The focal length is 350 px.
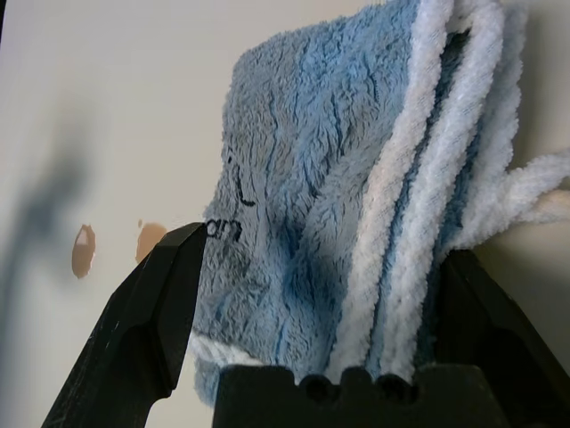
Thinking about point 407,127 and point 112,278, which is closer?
point 407,127

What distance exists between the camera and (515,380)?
0.074 meters

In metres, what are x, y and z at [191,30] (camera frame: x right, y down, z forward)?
(-0.061, -0.126, 0.240)

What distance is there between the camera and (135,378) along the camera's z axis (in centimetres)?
7.4

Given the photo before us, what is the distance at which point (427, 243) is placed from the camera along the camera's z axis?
0.322 feet

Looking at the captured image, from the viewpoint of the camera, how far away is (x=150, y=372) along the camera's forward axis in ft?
0.263

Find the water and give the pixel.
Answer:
[85,251]

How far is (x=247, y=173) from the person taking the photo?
0.146 m

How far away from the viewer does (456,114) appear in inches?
3.80

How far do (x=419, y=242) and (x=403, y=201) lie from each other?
0.53 inches

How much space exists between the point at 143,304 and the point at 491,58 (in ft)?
0.360

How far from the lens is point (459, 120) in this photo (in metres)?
0.096

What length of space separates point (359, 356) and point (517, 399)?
1.62 inches

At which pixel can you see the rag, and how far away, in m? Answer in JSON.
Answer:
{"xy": [303, 178], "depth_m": 0.130}

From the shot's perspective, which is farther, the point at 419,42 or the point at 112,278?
the point at 112,278

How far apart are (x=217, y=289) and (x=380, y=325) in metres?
0.068

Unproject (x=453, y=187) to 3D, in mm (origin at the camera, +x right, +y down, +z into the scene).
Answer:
(50, -7, 100)

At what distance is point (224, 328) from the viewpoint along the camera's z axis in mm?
138
